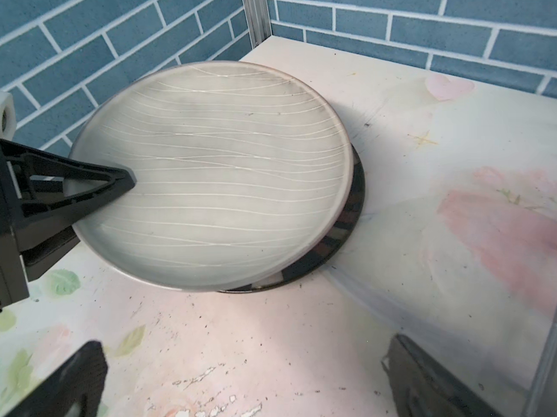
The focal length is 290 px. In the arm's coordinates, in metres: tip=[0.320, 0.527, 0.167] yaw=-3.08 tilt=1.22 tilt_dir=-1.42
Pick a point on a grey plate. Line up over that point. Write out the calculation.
Grey plate: pixel (214, 177)
Spot straight below the gripper: (291, 416)
Gap right in the picture: about -0.030 m
Gap up in the picture: about 0.128 m
Picture right, in the arm's axes = (cos(yaw), sin(yaw)) = (cos(-3.08), sin(-3.08)) = (-0.998, -0.062)
Picture up, in the arm's axes = (-sin(yaw), cos(yaw)) = (0.062, -0.998)
Move = gap right * picture right + gap up * picture up = -0.030 * (-0.998, -0.062) + 0.128 * (0.062, -0.998) = (0.038, -0.126) m
New position = tip + move = (0.320, 0.527) + (0.038, -0.126) = (0.358, 0.401) m
Length of the move = sqrt(0.038^2 + (-0.126)^2) = 0.132 m
Lined up before the move (within 0.02 m)? 0.132 >= 0.02, so no
